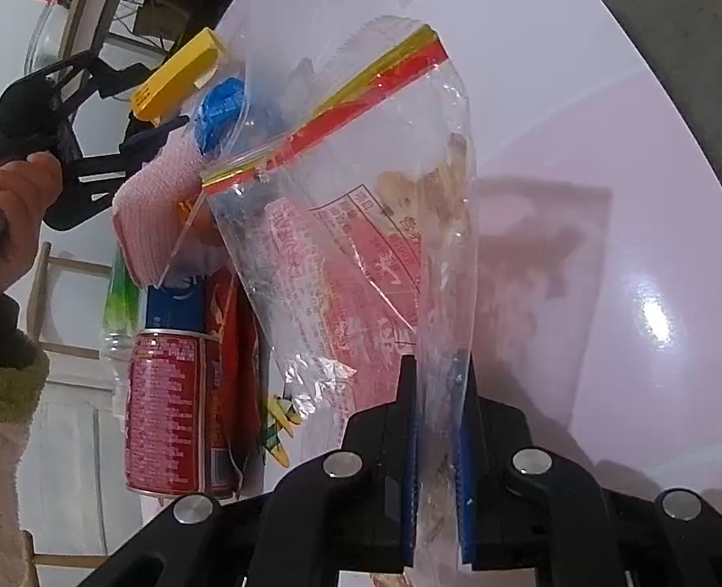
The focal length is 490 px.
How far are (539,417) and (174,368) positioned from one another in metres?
0.19

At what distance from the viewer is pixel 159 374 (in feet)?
0.79

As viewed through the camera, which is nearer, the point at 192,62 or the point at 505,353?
the point at 505,353

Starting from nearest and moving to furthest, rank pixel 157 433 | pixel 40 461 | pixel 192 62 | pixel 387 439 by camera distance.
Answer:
1. pixel 387 439
2. pixel 157 433
3. pixel 192 62
4. pixel 40 461

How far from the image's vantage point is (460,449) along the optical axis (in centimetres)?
8.5

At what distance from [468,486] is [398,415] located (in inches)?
0.87

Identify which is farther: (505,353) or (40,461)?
(40,461)

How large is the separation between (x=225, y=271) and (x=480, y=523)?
262mm

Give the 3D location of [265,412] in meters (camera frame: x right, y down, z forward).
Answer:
(-0.050, 0.061, 0.242)

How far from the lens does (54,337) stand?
1440 millimetres

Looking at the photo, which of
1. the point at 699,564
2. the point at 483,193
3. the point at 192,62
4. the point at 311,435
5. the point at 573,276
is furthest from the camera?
the point at 192,62

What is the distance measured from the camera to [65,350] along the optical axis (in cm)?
134.4

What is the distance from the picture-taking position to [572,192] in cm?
12.1

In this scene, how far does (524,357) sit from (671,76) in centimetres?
60.3

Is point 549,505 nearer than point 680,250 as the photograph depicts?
Yes

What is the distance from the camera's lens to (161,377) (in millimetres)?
241

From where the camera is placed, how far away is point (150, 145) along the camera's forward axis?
1.085 feet

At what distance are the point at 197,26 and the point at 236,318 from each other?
3.626 feet

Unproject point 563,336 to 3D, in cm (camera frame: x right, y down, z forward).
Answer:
(5.2, 1.2, 11.8)

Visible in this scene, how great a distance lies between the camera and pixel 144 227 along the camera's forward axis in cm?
25.7

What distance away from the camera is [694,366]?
0.09 metres

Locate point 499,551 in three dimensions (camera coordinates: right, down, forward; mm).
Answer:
(20, 41, 66)
